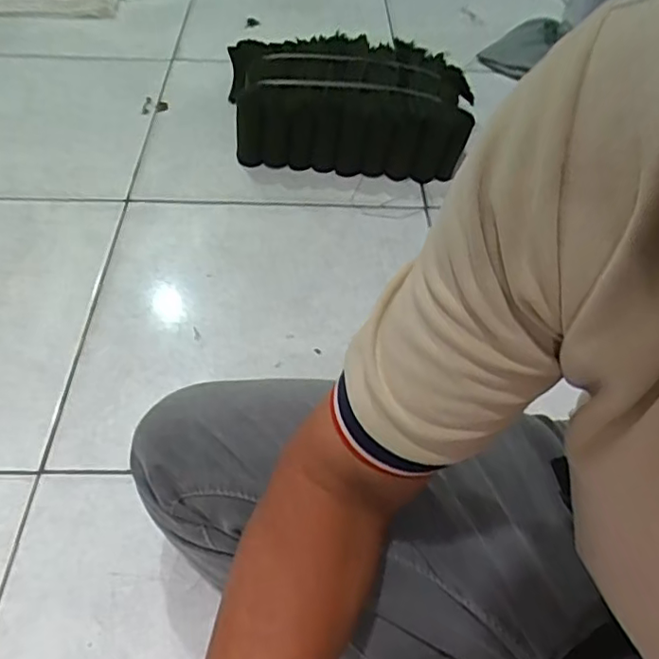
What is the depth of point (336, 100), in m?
0.82
